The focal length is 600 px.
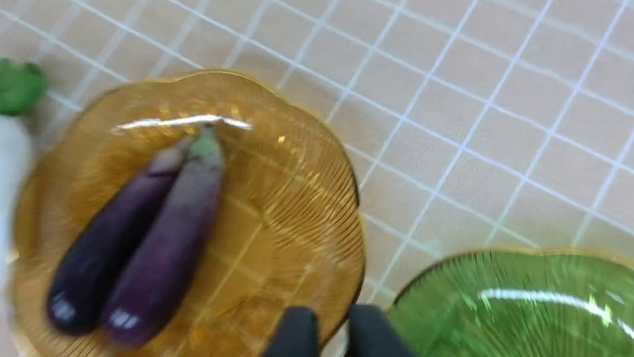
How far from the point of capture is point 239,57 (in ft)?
1.427

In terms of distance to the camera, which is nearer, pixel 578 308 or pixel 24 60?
pixel 578 308

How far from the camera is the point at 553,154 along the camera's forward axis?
0.388 metres

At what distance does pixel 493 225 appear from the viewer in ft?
1.251

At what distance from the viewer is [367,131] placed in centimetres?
40.9

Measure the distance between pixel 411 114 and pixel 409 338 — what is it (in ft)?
0.490

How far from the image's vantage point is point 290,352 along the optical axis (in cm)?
9.4

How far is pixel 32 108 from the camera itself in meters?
0.449

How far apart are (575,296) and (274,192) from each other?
0.194 metres

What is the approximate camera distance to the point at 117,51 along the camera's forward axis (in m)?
0.450

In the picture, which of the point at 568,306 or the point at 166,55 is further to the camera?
the point at 166,55

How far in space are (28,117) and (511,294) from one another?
0.360 m

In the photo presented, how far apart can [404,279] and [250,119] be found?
5.74 inches

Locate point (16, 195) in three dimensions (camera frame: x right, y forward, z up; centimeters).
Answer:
(-20.0, 39.9, -1.1)

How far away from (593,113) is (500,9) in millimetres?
93

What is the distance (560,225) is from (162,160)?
256 mm

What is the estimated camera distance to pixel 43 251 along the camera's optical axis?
0.404 meters

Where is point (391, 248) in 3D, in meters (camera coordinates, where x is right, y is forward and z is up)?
(0.048, 0.387, -0.046)

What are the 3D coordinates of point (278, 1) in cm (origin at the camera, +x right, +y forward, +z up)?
(-2.8, 44.1, 12.9)

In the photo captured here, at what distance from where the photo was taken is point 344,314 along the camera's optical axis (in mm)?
357

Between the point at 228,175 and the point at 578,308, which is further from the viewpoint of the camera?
the point at 228,175
